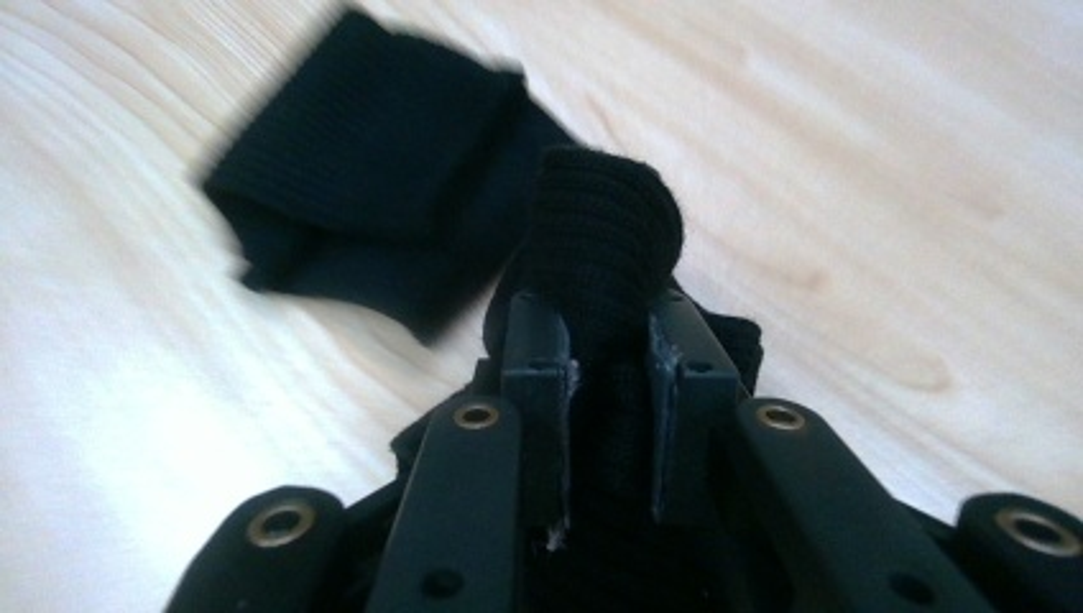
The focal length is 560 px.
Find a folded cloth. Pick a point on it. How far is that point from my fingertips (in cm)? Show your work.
Where the fingertips would meet: at (584, 338), depth ≈ 11.2 cm
Folded cloth: at (369, 180), depth ≈ 15.2 cm
Forward = object depth − fingertip depth = 15.2 − 11.2 = 4.0 cm
Right of the fingertips ≈ -5.6 cm
Down from the fingertips ≈ -4.1 cm
Straight-line distance = √(forward² + right² + down²) = √(4.0² + (-5.6)² + (-4.1)²) = 8.0 cm
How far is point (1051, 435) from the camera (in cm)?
14.8
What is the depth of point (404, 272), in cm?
14.6
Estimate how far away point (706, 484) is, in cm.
7.8
